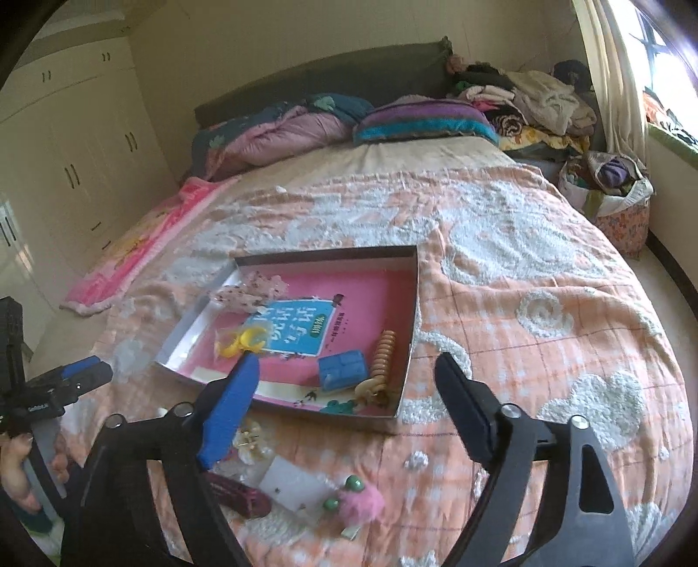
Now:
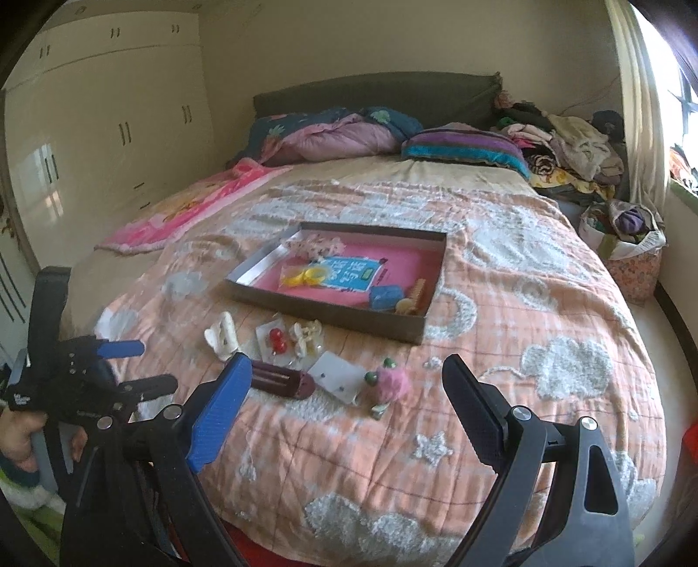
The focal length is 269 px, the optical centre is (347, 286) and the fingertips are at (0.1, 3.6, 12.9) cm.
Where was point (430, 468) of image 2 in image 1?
out of view
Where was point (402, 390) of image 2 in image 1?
[375, 513]
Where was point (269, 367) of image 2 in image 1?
[216, 478]
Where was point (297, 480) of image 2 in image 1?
out of view
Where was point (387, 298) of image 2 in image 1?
[342, 378]
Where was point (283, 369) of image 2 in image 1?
[232, 482]
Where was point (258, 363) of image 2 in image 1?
[204, 473]
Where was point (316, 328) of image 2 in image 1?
[257, 432]
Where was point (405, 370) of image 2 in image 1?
[377, 481]
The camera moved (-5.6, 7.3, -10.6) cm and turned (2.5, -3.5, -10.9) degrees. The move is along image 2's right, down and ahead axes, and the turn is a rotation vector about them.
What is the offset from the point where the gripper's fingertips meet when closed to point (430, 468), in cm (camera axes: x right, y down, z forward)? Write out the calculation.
Match in image 1: out of view, so can't triangulate
Depth by eye ~ 18.5 cm
Right of the camera ~ 7.2 cm
Down from the camera ~ 15.9 cm
Offset = (right, down, depth) - fingertips = (7.2, 15.9, 18.5) - (0.1, 3.6, 12.9) = (7.1, 12.3, 5.6) cm
Is that point where the fingertips would close? no
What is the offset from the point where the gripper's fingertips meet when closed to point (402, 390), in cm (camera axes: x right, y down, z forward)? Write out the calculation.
Match in image 1: (375, 513)
Lens distortion: too large to triangulate
Depth by eye ~ 23.9 cm
Right of the camera ~ 5.3 cm
Down from the camera ~ 10.0 cm
Offset = (right, down, depth) - fingertips = (5.3, 10.0, 23.9) - (0.1, 3.6, 12.9) = (5.2, 6.4, 11.0) cm
Is that point where the fingertips would close? no
